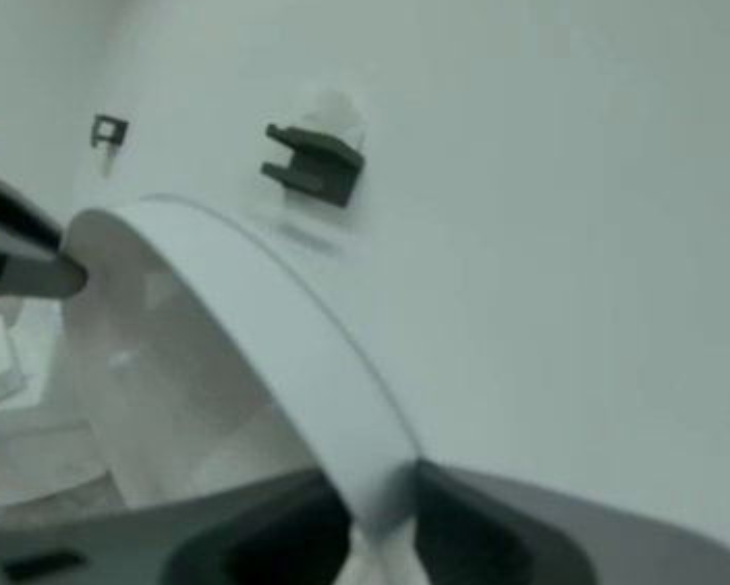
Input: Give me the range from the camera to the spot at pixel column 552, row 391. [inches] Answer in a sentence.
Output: The spot at pixel column 552, row 391 appears at a camera distance of 15.9 in.
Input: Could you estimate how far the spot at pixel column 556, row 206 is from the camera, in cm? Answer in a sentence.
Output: Seen from the camera, the spot at pixel column 556, row 206 lies at a depth of 40.3 cm.
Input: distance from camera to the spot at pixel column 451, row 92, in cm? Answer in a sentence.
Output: From the lens, the spot at pixel column 451, row 92 is about 47.0 cm away.
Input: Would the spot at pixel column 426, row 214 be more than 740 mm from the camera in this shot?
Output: No
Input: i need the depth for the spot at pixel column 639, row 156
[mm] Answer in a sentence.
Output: The distance between the lens and the spot at pixel column 639, row 156 is 344 mm.
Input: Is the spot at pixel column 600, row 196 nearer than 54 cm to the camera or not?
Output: Yes
